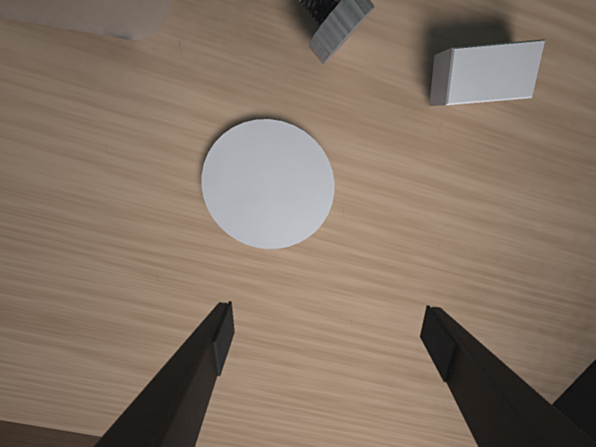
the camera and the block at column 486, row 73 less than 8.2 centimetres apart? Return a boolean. false
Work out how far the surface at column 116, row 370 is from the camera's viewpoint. Looks like 28.7 centimetres.
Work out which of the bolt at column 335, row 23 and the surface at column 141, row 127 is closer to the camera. Closer: the bolt at column 335, row 23
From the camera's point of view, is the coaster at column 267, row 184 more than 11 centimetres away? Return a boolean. true
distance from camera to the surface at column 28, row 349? 27.6 centimetres.
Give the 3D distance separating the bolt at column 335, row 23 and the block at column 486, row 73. I get 9.5 centimetres.
